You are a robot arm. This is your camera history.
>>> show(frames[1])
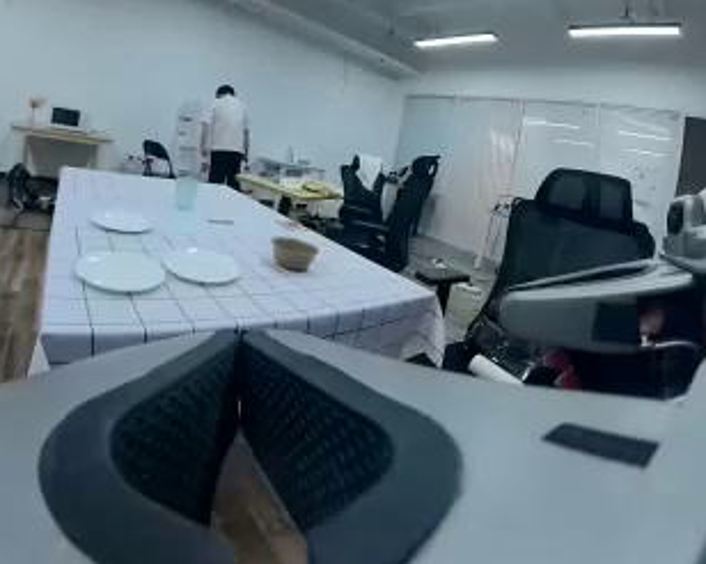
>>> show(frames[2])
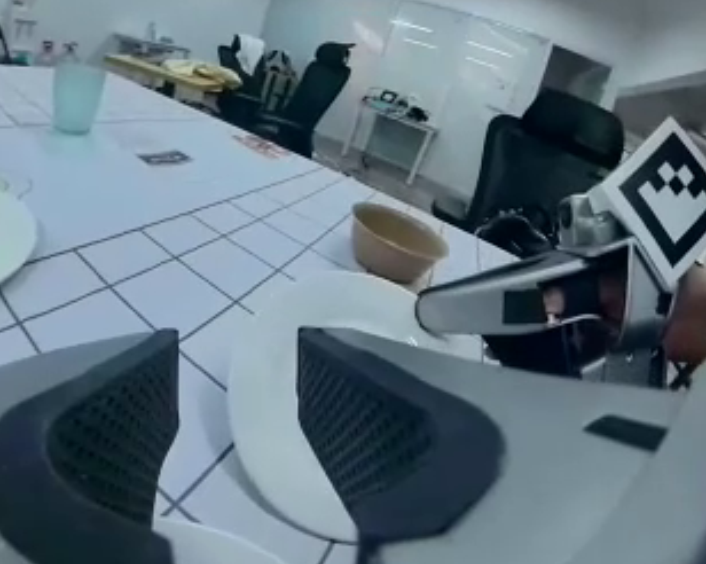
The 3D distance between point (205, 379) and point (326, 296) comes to 0.09m.
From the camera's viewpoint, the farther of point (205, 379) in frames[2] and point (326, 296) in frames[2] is point (326, 296) in frames[2].
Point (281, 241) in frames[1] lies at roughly 0.82m from the camera.
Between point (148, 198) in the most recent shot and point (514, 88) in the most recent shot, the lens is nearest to point (148, 198) in the most recent shot.
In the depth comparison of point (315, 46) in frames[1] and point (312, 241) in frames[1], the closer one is point (312, 241) in frames[1].
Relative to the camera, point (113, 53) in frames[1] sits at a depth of 2.65m.
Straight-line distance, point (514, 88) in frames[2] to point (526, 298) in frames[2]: 4.76m.
